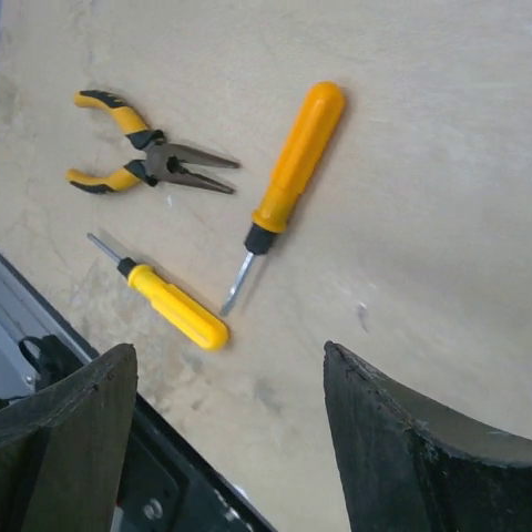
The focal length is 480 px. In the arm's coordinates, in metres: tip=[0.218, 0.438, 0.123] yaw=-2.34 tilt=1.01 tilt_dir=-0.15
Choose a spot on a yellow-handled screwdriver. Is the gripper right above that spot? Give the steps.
Yellow-handled screwdriver: pixel (320, 111)
Going straight down, the gripper lands at: (376, 321)
Offset right in the picture ~ -0.020 m
Offset up in the picture ~ 0.095 m
Picture right, in the arm's axes = (cos(yaw), sin(yaw)) = (cos(-2.34), sin(-2.34)) = (-0.696, -0.718)
Picture up, in the arm's axes = (-sin(yaw), cos(yaw)) = (0.718, -0.696)
Move = offset right * picture right + offset up * picture up = -0.020 * (-0.696, -0.718) + 0.095 * (0.718, -0.696) = (0.082, -0.052) m
New position = tip + move = (0.218, 0.438) + (0.082, -0.052) = (0.300, 0.386) m
Distance to move = sqrt(0.082**2 + (-0.052)**2) = 0.097 m
Lined up (within 0.02 m)? 0.097 >= 0.02, so no
